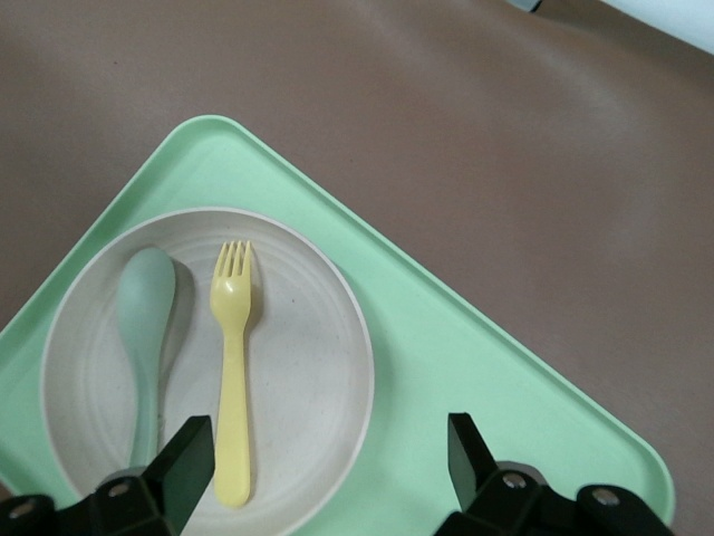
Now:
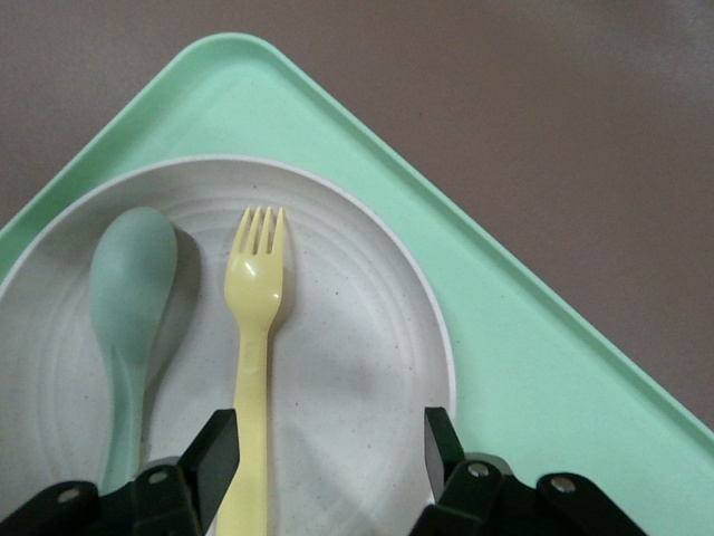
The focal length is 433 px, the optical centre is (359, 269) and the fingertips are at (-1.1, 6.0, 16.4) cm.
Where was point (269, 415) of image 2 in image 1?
[247, 392]
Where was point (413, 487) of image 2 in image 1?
[351, 437]
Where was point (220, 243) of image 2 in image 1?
[207, 270]
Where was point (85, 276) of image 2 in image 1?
[112, 300]
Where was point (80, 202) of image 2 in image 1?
[106, 249]
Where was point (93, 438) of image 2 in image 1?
[124, 416]
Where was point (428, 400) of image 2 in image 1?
[360, 375]
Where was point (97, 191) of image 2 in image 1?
[117, 240]
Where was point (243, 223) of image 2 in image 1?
[222, 254]
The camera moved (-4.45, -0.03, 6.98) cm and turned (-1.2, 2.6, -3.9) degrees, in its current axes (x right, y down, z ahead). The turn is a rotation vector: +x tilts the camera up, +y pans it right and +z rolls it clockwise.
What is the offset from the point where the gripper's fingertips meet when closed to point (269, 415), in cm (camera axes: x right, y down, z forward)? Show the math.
Match in image 1: (247, 392)
Lens distortion: small
Corrected for the turn = (247, 392) rotated by (1.2, -2.6, 3.9) degrees = (219, 375)
Disparity in x = 219 - 269 = -50 px
Pixels from centre = 219 - 359 = -140 px
Depth = (focal length * move right - pixels from centre * move ahead) / disparity = (433 * (-4.45) - (-140) * 6.98) / (-50) = (-1926.85 - (-977.2)) / (-50) = -949.65 / (-50) = 19.0 cm
Right of the camera = (x - centre x) * depth / focal length = (269 - 359) * 19.0 / 433 = -3.9 cm
Down from the camera = (y - centre y) * depth / focal length = (415 - 269) * 19.0 / 433 = 6.4 cm
Offset = (right, down, depth) - fingertips = (-3.9, 6.4, 19.0) - (-1.1, 6.0, 16.4) = (-2.8, 0.4, 2.6) cm
Between the fingers? no
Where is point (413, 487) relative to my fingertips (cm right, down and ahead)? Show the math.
Match in image 1: (351, 437)
Lens distortion: small
Corrected for the turn = (351, 437) rotated by (1.2, -2.6, 3.9) degrees = (320, 425)
Disparity in x = 320 - 413 = -93 px
Pixels from centre = 320 - 359 = -39 px
Depth = (focal length * move right - pixels from centre * move ahead) / disparity = (433 * (-4.45) - (-39) * 6.98) / (-93) = (-1926.85 - (-272.22)) / (-93) = -1654.63 / (-93) = 17.8 cm
Right of the camera = (x - centre x) * depth / focal length = (413 - 359) * 17.8 / 433 = 2.2 cm
Down from the camera = (y - centre y) * depth / focal length = (487 - 269) * 17.8 / 433 = 9.0 cm
Offset = (right, down, depth) - fingertips = (2.2, 9.0, 17.8) - (-1.1, 6.0, 16.4) = (3.3, 3.0, 1.4) cm
Between the fingers? no
